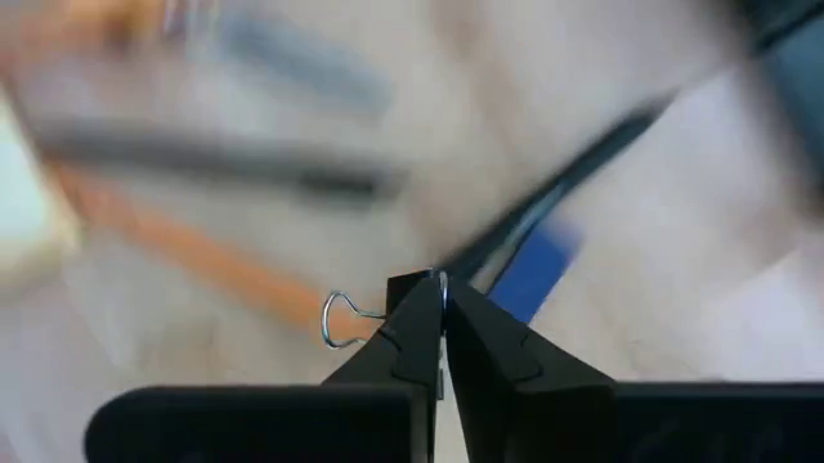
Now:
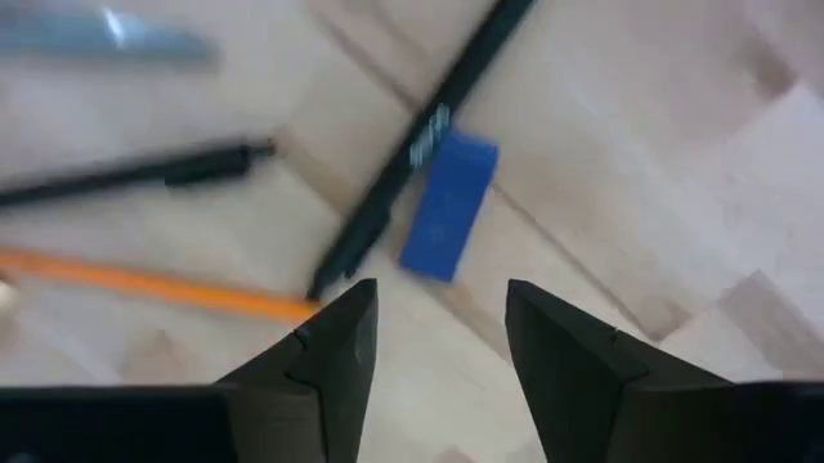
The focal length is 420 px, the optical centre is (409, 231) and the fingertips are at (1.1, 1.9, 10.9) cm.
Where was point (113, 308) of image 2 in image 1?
[177, 284]
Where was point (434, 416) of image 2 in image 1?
out of view
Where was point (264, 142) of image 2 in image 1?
[388, 179]
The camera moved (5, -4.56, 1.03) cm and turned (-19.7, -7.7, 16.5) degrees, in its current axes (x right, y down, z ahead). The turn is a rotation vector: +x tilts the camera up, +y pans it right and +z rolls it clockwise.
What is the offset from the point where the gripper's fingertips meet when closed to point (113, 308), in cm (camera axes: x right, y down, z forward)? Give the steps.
Match in image 1: (177, 284)
Lens distortion: small
With the camera's turn undone = (177, 284) rotated by (19.7, 7.7, -16.5) degrees = (250, 193)
Shift in x = 250 - 113 = 137 px
Pixels from centre = 250 - 409 = -159 px
Depth = (focal length * move right - pixels from centre * move ahead) / shift = (420 * 5 - (-159) * 1.03) / 137 = (2100 - (-163.77)) / 137 = 2263.77 / 137 = 16.5 cm
Right of the camera: about -11.8 cm
Down from the camera: about 3.0 cm
From the fingertips = (right, down, depth) - fingertips = (-11.8, 3.0, 16.5) - (1.1, 1.9, 10.9) = (-12.9, 1.1, 5.6) cm
Would closing now pinch that exact spot? no
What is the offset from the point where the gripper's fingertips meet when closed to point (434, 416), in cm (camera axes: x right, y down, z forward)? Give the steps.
Match in image 1: out of view, so can't triangulate
Depth by eye: about 16.8 cm
Right of the camera = (x - centre x) * depth / focal length = (434 - 409) * 16.8 / 420 = 1.0 cm
Down from the camera = (y - centre y) * depth / focal length = (416 - 231) * 16.8 / 420 = 7.4 cm
From the fingertips = (right, down, depth) - fingertips = (1.0, 7.4, 16.8) - (1.1, 1.9, 10.9) = (-0.1, 5.5, 5.9) cm
Would closing now pinch that exact spot? no
